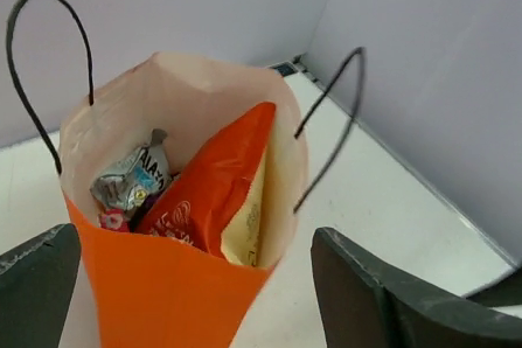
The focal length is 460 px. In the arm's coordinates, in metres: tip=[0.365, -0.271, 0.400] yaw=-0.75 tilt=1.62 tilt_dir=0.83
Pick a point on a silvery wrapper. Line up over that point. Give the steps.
Silvery wrapper: at (139, 175)
Where the gripper would land: below the image
Offset right in the image ≈ -0.029 m
Offset up in the image ≈ 0.222 m
Image right, in the arm's axes = (cos(yaw), sin(yaw)) = (cos(-0.75), sin(-0.75)) = (0.732, -0.682)
Image up, in the arm's axes = (-sin(yaw), cos(yaw)) = (0.682, 0.732)
Move = offset right × image right + offset up × image up = -0.029 × (0.732, -0.682) + 0.222 × (0.682, 0.732) = (0.130, 0.182) m
Target = tip + move = (0.365, -0.271) + (0.130, 0.182) = (0.495, -0.089) m
Distance to move = √(0.130² + 0.182²) = 0.224 m
Lined up before the move (within 0.02 m)? 0.224 ≥ 0.02, so no
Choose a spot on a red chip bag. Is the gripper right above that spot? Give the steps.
Red chip bag: at (209, 209)
Where the gripper would land: below the image
Offset right in the image ≈ 0.029 m
Offset up in the image ≈ 0.126 m
Image right, in the arm's axes = (cos(yaw), sin(yaw)) = (cos(-0.75), sin(-0.75)) = (0.732, -0.682)
Image up, in the arm's axes = (-sin(yaw), cos(yaw)) = (0.682, 0.732)
Move = offset right × image right + offset up × image up = 0.029 × (0.732, -0.682) + 0.126 × (0.682, 0.732) = (0.107, 0.072) m
Target = tip + move = (0.365, -0.271) + (0.107, 0.072) = (0.472, -0.199) m
Distance to move = √(0.107² + 0.072²) = 0.129 m
Lined up (within 0.02 m)? 0.129 ≥ 0.02, so no
